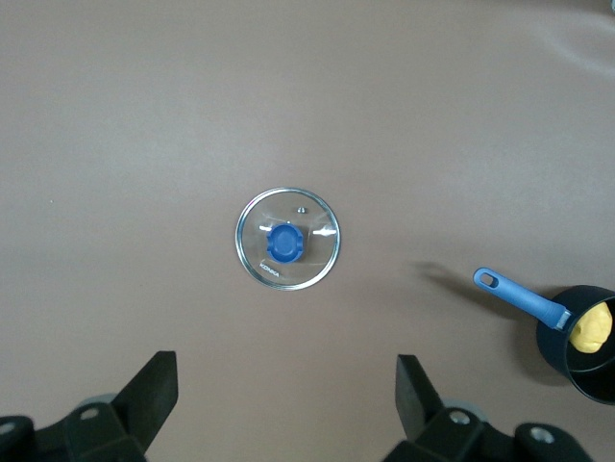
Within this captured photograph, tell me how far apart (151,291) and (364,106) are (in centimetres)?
47.6

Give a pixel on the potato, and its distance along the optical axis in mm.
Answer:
(590, 328), 564 mm

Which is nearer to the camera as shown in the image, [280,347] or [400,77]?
[400,77]

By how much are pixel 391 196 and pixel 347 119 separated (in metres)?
0.145

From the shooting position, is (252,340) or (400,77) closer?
(400,77)

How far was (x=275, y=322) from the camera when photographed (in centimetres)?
64.3

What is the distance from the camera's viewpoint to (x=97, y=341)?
25.69 inches

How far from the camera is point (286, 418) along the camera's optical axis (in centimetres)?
66.1

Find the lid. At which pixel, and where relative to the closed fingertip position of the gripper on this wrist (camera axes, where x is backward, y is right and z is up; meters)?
[287, 239], offset (-0.405, -0.024, 0.056)

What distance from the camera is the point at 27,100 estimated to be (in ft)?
2.005

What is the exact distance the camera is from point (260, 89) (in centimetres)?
60.3

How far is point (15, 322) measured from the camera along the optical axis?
652mm

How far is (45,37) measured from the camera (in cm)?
60.0

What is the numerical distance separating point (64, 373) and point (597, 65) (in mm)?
1038

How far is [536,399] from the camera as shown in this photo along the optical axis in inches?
25.50

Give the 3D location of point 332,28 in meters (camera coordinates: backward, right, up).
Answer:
(-0.591, 0.034, 0.330)

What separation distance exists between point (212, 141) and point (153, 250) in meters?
0.210

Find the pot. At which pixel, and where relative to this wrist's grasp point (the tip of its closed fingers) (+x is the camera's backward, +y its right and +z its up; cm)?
[562, 350], offset (-38.9, 38.8, -11.1)

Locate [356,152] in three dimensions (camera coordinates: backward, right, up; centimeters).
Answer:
(-61.0, 7.6, 13.5)
